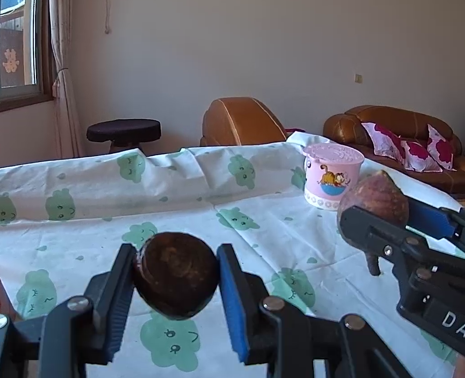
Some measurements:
Can you measure the small dark brown round fruit near (176, 275) to the white cloth near (103, 216)? Tell me briefly.

Roughly 29 centimeters.

Point (180, 76) closer than 100 centimeters to the lens? (yes/no)

No.

distance from point (382, 44) to point (180, 76)? Tell me briefly.

Somewhere around 224 centimeters.

Please estimate how far point (253, 29) lies from point (174, 53). Answer in a sentence.

That's roughly 77 centimeters.

Estimate the camera's range to the small dark brown round fruit near (176, 275). Tell me briefly.

10 centimeters or so.

